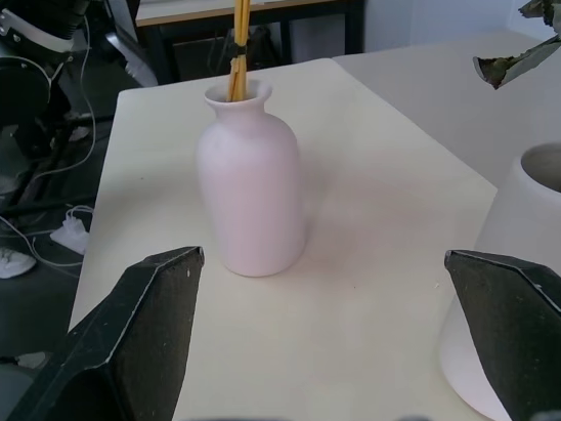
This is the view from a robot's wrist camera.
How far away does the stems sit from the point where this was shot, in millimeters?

253mm

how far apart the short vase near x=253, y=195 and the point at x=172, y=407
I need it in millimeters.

204mm

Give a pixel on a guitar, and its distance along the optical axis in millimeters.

not in view

